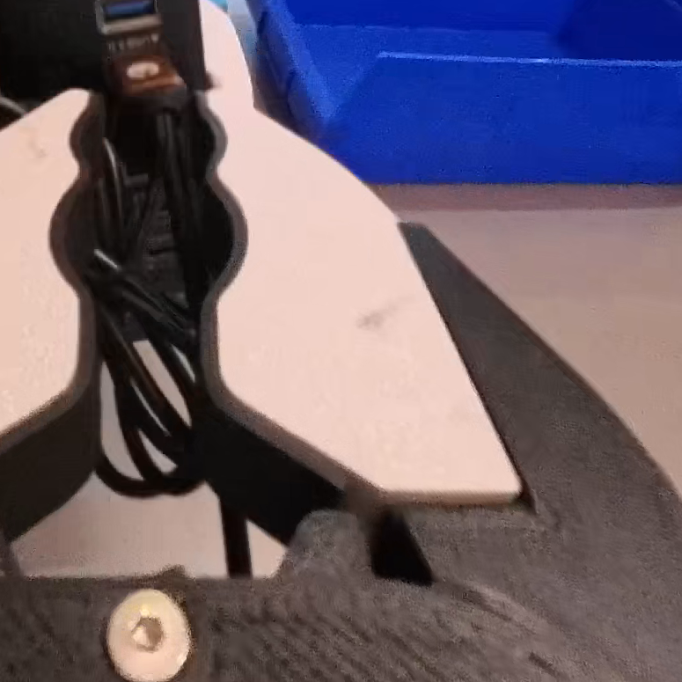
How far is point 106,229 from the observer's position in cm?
13.7

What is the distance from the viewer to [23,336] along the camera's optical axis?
0.243ft

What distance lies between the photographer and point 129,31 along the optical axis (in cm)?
13.8

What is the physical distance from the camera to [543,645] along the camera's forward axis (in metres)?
0.065

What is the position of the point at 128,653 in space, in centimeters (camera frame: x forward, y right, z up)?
(5.7, -1.6, -2.2)

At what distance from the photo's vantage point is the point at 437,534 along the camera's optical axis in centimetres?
7.1

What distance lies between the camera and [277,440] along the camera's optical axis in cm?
7.4

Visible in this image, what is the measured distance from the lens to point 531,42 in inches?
24.29

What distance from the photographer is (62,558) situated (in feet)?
0.911

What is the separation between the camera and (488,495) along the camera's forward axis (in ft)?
0.246
